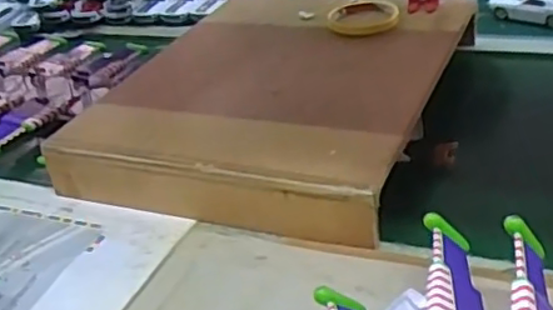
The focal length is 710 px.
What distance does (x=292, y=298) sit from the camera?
0.572 metres

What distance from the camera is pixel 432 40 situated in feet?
2.700

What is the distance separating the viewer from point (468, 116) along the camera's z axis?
91.3 cm

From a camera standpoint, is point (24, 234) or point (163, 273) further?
point (24, 234)

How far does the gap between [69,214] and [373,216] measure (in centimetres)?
32.4

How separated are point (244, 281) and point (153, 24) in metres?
0.700

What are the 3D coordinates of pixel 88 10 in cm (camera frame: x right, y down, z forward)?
(-32.7, -25.1, 123.1)

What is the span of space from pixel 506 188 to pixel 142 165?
1.528ft

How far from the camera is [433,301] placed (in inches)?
17.93

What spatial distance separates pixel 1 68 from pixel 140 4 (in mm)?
272

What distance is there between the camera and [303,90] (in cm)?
77.1

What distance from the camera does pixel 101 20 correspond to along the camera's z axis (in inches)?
48.45

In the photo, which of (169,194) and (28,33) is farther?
(28,33)

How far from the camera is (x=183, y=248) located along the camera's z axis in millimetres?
649

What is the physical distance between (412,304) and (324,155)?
0.212 meters

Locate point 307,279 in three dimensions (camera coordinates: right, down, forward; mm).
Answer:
(25, 103, 586)

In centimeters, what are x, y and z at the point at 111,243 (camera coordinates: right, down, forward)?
(-15.6, 8.3, 67.3)

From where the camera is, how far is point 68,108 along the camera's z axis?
2.973 feet

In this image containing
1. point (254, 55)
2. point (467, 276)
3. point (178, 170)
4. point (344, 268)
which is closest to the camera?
point (467, 276)

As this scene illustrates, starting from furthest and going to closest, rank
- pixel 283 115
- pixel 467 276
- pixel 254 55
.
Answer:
1. pixel 254 55
2. pixel 283 115
3. pixel 467 276

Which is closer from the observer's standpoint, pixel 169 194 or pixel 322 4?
pixel 169 194

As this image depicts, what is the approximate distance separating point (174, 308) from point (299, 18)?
0.480 m

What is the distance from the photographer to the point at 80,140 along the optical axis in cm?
71.8
